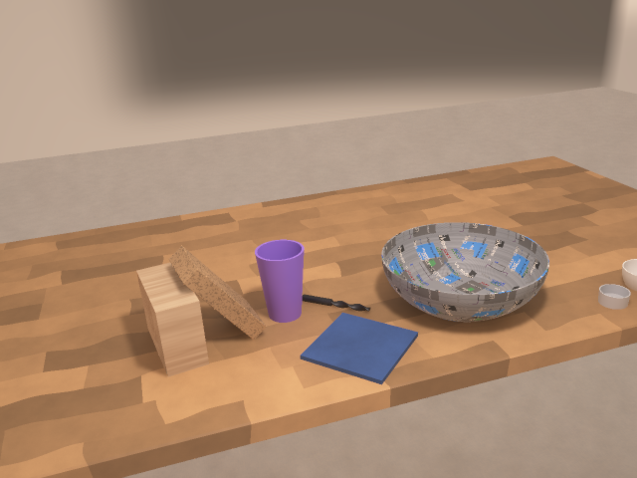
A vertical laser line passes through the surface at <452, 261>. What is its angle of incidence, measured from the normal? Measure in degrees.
42

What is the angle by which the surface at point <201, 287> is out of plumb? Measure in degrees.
0

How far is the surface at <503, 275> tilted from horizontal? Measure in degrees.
39

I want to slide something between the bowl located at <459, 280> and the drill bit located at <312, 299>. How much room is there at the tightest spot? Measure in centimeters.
4.1

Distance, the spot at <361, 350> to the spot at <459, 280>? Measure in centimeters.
23.1

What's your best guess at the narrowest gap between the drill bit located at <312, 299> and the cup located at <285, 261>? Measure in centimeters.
1.3

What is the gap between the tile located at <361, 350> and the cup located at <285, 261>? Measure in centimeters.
5.2

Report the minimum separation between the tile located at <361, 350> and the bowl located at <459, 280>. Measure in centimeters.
3.0

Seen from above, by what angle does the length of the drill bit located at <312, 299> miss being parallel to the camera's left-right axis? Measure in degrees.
23

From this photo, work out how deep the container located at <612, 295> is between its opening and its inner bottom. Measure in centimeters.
1.3

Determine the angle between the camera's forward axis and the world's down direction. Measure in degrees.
66

